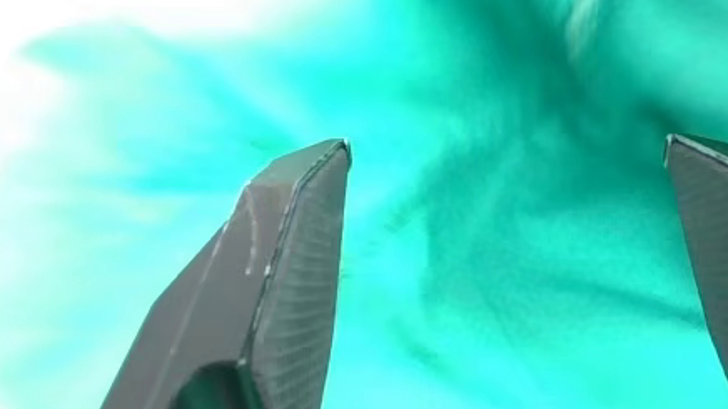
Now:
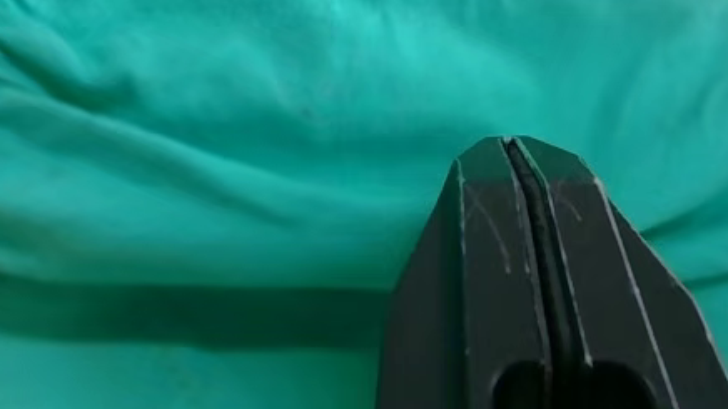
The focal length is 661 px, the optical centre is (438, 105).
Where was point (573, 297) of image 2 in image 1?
on the gripper
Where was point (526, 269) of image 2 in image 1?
on the gripper
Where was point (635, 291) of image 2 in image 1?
on the gripper
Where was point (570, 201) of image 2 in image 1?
on the gripper
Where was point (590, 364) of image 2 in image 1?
on the gripper
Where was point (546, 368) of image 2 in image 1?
on the gripper
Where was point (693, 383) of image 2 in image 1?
on the gripper
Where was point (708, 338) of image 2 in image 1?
on the gripper
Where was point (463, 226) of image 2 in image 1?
on the gripper
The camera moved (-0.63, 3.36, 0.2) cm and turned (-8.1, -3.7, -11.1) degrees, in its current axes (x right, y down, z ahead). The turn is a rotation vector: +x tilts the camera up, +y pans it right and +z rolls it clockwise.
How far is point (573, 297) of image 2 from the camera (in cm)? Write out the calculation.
In image 1: it moves with the camera, so can't triangulate
Depth by eye ≈ 6.1 cm
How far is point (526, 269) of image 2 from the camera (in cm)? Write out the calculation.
In image 1: it moves with the camera, so can't triangulate
Depth by eye ≈ 6.3 cm
